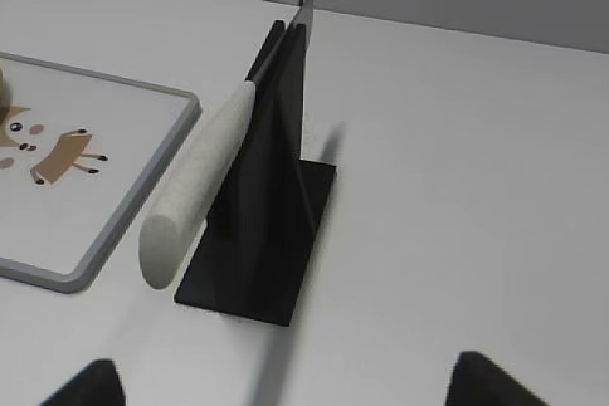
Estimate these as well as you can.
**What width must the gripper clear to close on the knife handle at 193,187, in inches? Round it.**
1

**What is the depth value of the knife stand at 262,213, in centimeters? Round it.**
39

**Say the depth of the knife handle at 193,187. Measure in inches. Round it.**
11

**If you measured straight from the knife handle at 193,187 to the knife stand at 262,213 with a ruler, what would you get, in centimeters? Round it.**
12

